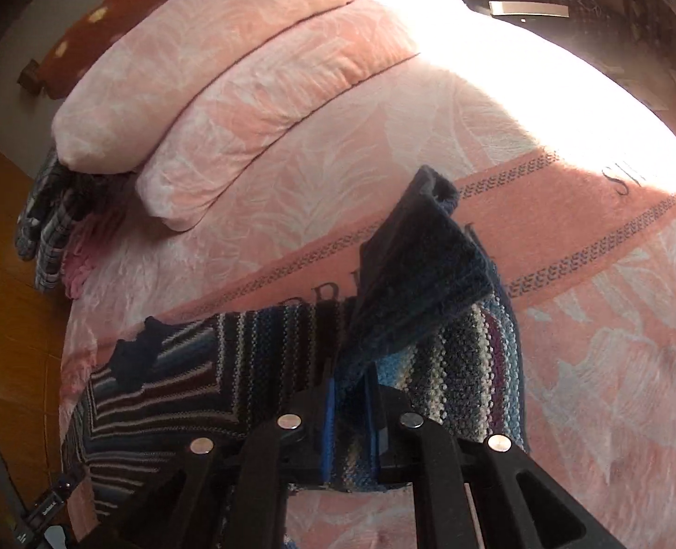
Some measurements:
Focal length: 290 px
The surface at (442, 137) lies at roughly 297mm from the camera.
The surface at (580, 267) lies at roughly 175mm from the camera.
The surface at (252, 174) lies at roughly 425mm from the camera.
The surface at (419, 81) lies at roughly 371mm from the camera.
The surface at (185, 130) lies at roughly 343mm from the camera.
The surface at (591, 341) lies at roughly 149mm from the camera.
